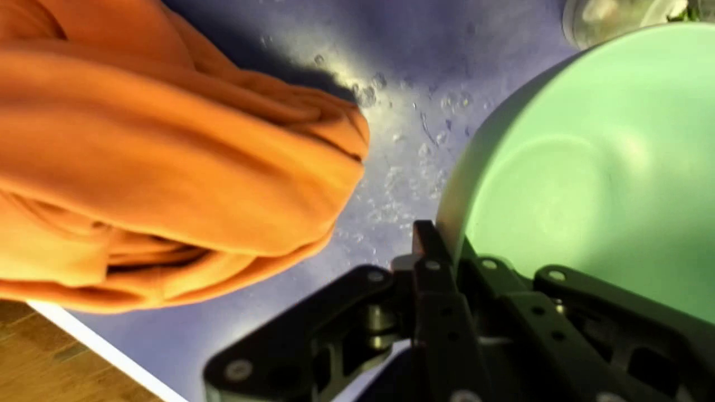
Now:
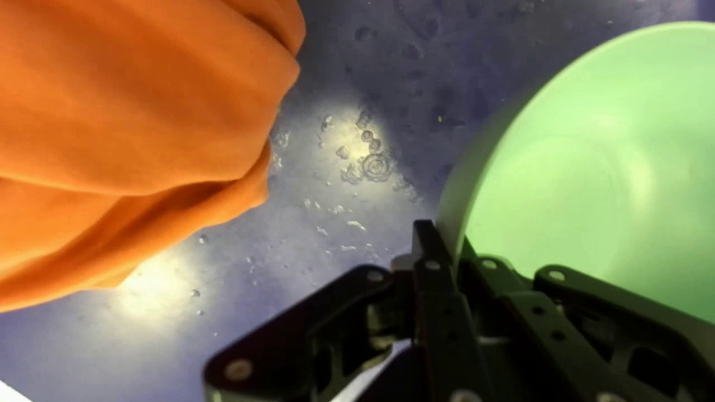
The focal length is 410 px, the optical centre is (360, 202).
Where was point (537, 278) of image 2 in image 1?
on the gripper
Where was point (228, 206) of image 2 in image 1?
[312, 252]
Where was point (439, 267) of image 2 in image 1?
on the gripper
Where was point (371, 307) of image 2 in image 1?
on the gripper
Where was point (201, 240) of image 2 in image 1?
hidden
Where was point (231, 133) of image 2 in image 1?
[327, 217]
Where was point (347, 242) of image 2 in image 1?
[361, 259]
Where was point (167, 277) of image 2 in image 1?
hidden
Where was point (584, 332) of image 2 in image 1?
on the gripper
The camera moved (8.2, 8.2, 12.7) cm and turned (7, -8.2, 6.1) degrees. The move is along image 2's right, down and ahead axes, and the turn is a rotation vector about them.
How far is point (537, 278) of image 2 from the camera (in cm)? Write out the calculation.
Same point in image 1: it moves with the camera, so can't triangulate
Estimated depth ≈ 12.1 cm
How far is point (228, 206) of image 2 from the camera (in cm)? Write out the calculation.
Same point in image 1: (312, 252)
Lens distortion: small
Corrected for the turn = (312, 252) rotated by (-7, 8.2, -6.1) degrees = (379, 305)
Shift in x = 379 − 228 = 151 px
Pixels from centre = 379 − 360 = 19 px
Depth = (focal length × move right − pixels from centre × move ahead) / shift = (410 × 8.2 − 19 × 12.7) / 151 = (3362 − 241.3) / 151 = 3120.7 / 151 = 20.7 cm
